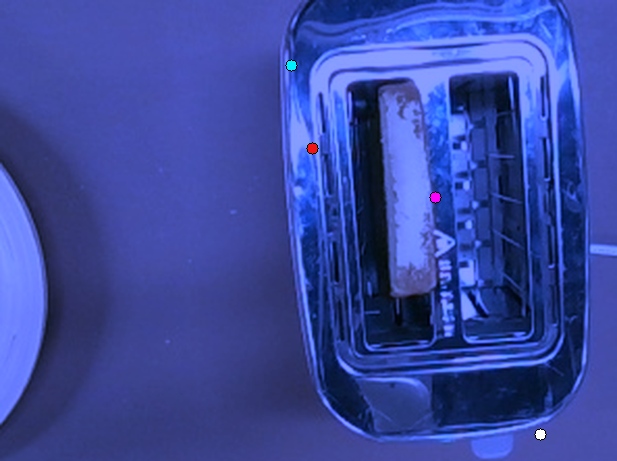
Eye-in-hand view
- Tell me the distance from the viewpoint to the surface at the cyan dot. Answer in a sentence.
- Looking through the camera, the surface at the cyan dot is about 41.5 centimeters away.
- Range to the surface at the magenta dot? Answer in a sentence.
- The range from the camera to the surface at the magenta dot is 40.1 centimeters.
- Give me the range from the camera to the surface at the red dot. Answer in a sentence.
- Seen from the camera, the surface at the red dot lies at a depth of 41.6 centimeters.
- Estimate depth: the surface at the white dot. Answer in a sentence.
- Seen from the camera, the surface at the white dot lies at a depth of 60.3 centimeters.
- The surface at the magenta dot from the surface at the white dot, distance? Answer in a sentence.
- Going straight from the surface at the magenta dot to the surface at the white dot covers 29.2 centimeters.
